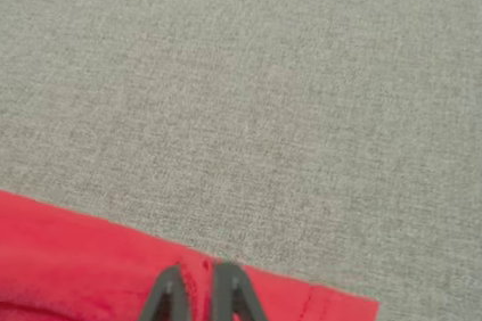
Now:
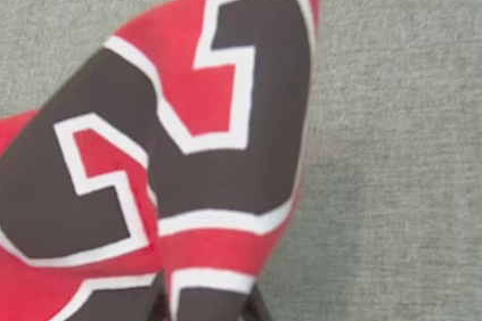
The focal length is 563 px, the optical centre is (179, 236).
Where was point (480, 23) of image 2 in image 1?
[298, 135]
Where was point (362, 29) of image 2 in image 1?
[220, 118]
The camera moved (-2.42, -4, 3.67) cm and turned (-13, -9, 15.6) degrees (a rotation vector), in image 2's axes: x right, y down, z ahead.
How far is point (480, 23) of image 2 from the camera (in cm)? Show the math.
Match in image 1: (298, 135)
Lens distortion: small
Corrected for the turn = (298, 135) rotated by (13, 9, -15.6) degrees = (352, -58)
Shift in x = 352 - 480 = -128 px
Pixels from centre = 352 - 179 = 173 px
Depth = (focal length * move right - pixels from centre * move ahead) / shift = (563 * (-2.42) - 173 * 3.67) / (-128) = (-1362.46 - 634.91) / (-128) = -1997.37 / (-128) = 15.6 cm
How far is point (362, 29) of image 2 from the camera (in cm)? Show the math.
Match in image 1: (220, 118)
Lens distortion: small
Corrected for the turn = (220, 118) rotated by (13, 9, -15.6) degrees = (261, -48)
Shift in x = 261 - 362 = -101 px
Pixels from centre = 261 - 179 = 82 px
Depth = (focal length * move right - pixels from centre * move ahead) / shift = (563 * (-2.42) - 82 * 3.67) / (-101) = (-1362.46 - 300.94) / (-101) = -1663.4 / (-101) = 16.5 cm
